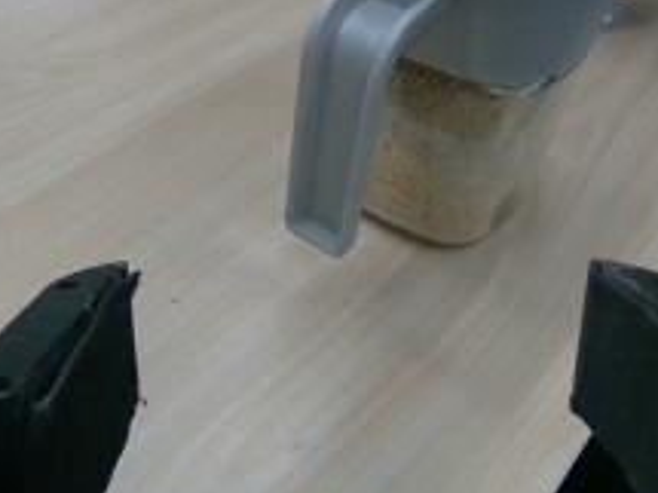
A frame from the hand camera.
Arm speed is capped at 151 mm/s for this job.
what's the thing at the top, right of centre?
clear container with a grey handle
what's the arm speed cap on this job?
The arm speed is capped at 151 mm/s.
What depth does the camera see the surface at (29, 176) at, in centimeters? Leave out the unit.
24.0
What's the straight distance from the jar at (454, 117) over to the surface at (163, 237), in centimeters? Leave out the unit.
10.4
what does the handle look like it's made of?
grey plastic
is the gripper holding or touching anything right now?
no, nothing
